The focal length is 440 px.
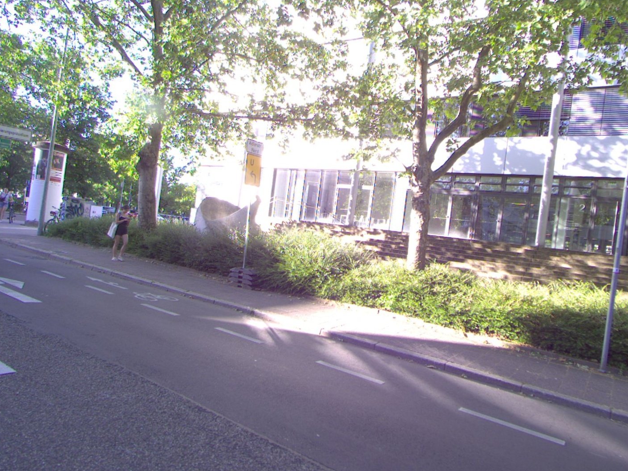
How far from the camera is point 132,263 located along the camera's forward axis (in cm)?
1315

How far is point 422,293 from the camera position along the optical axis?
8594mm

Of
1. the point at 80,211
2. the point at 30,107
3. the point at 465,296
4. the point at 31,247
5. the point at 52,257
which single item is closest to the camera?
the point at 465,296

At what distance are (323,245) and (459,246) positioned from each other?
7.83 metres

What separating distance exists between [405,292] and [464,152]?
3.31 metres

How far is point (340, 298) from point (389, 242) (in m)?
8.41

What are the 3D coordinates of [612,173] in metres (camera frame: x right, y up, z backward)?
(12.37, 2.47, -17.41)

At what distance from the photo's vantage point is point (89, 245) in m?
16.1

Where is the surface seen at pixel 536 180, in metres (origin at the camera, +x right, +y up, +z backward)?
(10.17, 2.41, -19.46)

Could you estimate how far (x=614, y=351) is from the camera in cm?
664

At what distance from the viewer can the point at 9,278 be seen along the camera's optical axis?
898cm

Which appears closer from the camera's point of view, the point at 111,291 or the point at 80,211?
the point at 111,291

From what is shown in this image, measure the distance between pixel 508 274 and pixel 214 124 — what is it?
38.9ft

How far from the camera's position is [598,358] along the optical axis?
6.81 meters

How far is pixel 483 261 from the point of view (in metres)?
14.8

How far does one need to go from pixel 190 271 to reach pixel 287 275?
364 centimetres

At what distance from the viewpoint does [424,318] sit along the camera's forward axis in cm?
857

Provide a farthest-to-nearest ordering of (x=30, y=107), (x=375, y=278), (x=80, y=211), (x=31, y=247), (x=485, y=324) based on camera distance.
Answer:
(x=30, y=107), (x=80, y=211), (x=31, y=247), (x=375, y=278), (x=485, y=324)

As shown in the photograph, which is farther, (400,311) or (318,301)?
(318,301)

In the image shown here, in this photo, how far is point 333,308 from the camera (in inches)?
368

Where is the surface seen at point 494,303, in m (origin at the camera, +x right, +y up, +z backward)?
(3.39, -1.23, -8.01)

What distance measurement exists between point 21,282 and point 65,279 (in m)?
1.16

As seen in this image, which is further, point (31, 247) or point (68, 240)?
point (68, 240)
